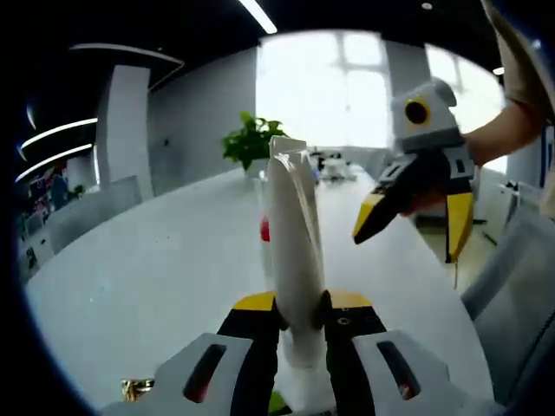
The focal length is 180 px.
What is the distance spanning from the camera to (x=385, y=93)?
1751mm

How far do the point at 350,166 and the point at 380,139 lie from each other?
3.459 ft

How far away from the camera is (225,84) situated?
1981 millimetres

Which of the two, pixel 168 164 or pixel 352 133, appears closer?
pixel 352 133

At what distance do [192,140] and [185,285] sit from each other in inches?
108.38

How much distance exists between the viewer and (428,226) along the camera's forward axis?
200.9cm

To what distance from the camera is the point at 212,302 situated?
8.36 inches

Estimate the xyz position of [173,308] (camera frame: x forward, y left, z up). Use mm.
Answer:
(189, 171, -133)

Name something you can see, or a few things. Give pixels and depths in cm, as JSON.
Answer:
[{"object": "white table", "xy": [157, 260], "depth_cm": 29.2}, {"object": "white tube", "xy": [295, 234], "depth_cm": 8.8}]

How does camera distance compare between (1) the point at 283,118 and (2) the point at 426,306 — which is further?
(1) the point at 283,118

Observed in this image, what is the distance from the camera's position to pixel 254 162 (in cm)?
82.8

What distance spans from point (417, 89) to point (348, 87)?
2.324 meters

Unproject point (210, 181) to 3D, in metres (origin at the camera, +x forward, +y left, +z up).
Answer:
(1.107, 0.561, 0.209)

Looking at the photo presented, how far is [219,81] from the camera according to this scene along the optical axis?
196.3cm

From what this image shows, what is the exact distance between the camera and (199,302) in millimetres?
210

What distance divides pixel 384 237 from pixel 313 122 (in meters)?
2.097

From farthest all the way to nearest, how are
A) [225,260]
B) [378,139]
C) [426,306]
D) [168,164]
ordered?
1. [168,164]
2. [378,139]
3. [225,260]
4. [426,306]

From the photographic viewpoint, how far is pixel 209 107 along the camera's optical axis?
211.1 cm
